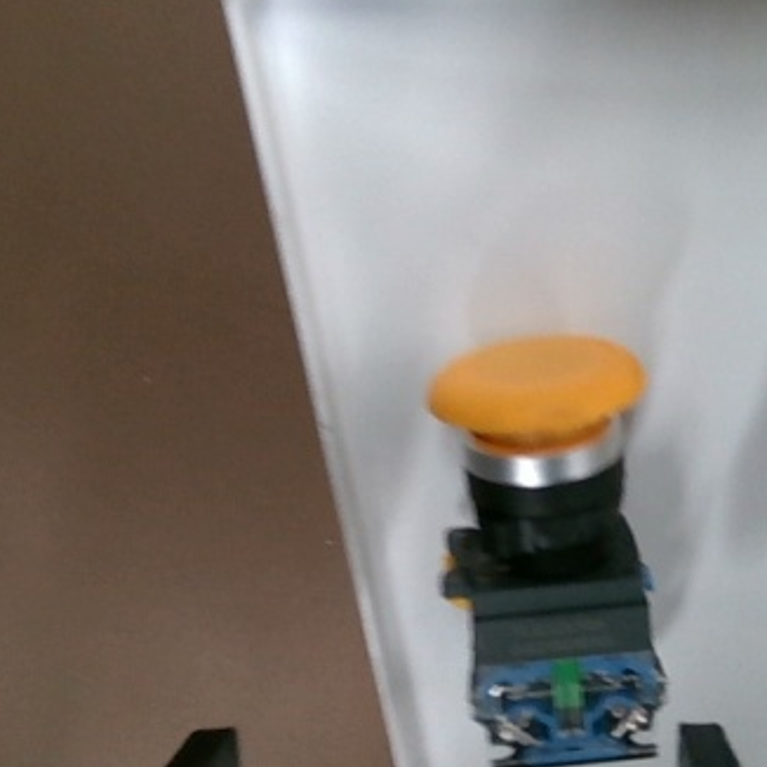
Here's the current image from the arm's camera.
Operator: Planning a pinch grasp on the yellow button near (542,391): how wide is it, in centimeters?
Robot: Roughly 3.9 cm.
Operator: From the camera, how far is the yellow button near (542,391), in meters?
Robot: 0.160 m or so.
